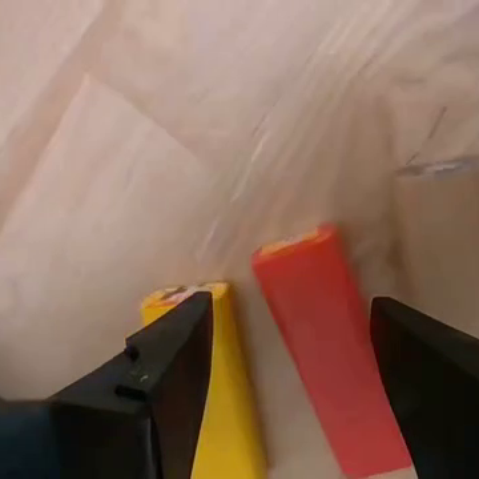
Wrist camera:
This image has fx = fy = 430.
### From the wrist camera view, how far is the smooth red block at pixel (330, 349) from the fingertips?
approx. 13 millimetres

